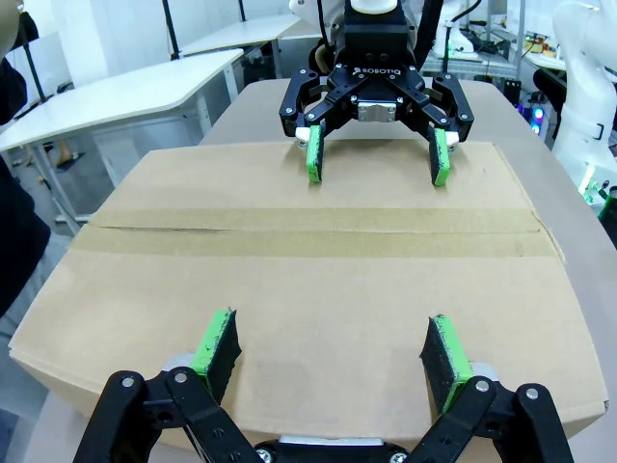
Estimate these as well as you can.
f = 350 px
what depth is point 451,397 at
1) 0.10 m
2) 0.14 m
1
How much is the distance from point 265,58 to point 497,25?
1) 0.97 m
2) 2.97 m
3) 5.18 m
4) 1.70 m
4
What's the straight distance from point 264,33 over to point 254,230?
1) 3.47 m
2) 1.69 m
2
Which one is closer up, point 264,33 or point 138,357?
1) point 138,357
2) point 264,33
1
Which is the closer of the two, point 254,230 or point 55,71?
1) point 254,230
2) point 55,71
1
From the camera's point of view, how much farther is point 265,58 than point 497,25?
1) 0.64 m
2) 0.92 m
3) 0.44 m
1
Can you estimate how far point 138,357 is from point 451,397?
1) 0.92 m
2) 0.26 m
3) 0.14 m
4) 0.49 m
3
